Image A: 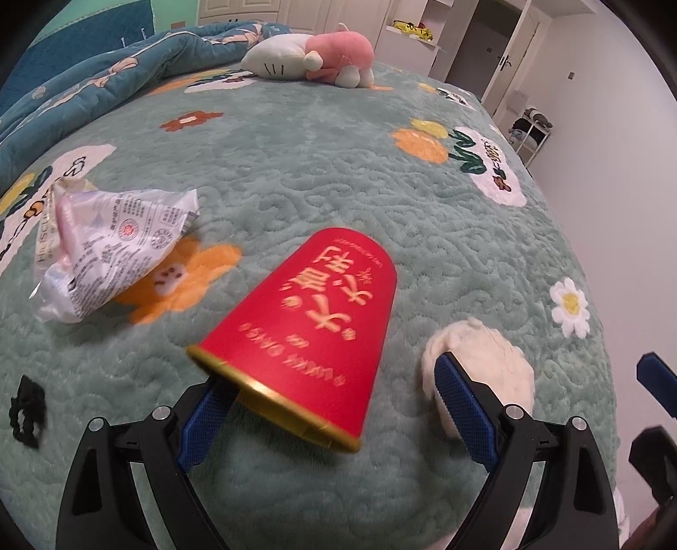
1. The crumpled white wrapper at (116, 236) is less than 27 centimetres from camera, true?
Yes
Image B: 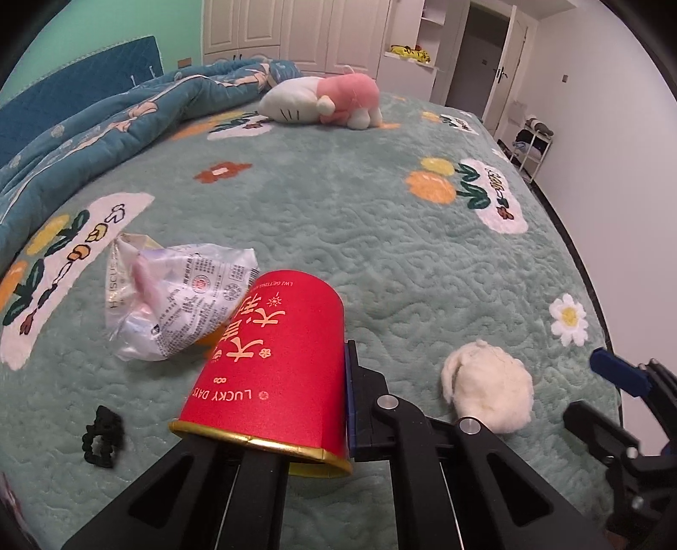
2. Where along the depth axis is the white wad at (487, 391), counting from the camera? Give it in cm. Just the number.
13.6
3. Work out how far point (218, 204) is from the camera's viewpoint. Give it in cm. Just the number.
28.8
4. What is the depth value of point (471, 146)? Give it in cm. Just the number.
53.3
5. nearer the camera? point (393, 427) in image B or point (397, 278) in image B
point (393, 427) in image B
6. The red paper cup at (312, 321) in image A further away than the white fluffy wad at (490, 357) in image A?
No
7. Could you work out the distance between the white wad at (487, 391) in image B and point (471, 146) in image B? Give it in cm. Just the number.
60.6
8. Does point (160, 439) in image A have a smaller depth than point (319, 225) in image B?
Yes
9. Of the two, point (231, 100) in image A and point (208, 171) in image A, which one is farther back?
point (231, 100) in image A
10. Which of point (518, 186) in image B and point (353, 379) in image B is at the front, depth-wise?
point (353, 379) in image B
